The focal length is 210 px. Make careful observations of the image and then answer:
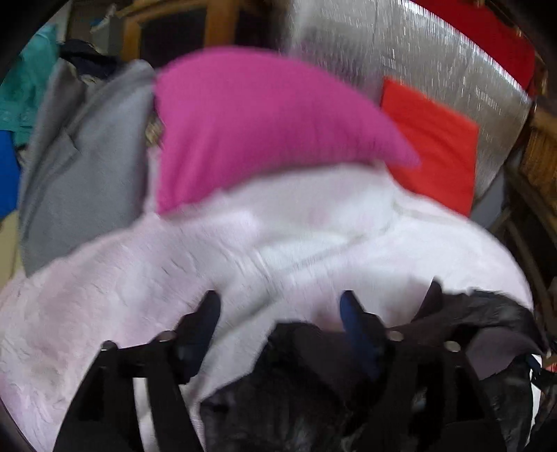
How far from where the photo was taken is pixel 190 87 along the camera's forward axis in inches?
5.90

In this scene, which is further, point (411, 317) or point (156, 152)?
point (156, 152)

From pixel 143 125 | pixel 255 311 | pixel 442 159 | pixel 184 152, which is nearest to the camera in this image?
pixel 184 152

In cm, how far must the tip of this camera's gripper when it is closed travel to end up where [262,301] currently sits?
7.4

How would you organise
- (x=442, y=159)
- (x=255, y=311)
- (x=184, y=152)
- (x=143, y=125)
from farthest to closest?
(x=442, y=159), (x=143, y=125), (x=255, y=311), (x=184, y=152)

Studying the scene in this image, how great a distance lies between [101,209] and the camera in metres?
0.20

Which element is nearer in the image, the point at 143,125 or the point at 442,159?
the point at 143,125

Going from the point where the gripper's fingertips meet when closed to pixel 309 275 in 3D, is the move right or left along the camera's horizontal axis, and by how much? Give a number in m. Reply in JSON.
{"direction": "right", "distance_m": 0.035}

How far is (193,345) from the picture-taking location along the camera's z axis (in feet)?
0.24

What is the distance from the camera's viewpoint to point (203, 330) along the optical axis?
0.09 meters

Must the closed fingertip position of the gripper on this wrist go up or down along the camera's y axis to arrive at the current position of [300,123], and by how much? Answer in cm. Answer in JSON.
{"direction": "up", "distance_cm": 13.5}

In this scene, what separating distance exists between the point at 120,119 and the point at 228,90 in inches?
7.92

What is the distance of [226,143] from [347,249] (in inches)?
7.84

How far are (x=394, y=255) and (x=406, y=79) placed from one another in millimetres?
605

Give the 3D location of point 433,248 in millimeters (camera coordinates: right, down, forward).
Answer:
(275, 19, 306)

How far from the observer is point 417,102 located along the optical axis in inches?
17.57

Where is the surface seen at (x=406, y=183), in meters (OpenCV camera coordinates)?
(0.316, -0.135, 0.451)

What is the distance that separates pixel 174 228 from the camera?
0.830 feet

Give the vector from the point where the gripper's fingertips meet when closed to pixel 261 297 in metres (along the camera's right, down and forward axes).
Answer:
(-0.016, 0.023, 0.071)

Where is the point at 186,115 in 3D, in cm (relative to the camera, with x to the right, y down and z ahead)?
(-7.3, -9.8, 14.1)

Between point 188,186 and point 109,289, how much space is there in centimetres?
14.3

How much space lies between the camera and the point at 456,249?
31.9 centimetres

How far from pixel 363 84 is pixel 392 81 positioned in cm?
10.1

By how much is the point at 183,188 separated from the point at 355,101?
207mm

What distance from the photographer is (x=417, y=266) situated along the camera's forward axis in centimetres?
27.1

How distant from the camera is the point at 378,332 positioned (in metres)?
0.08

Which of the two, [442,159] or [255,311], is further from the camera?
[442,159]
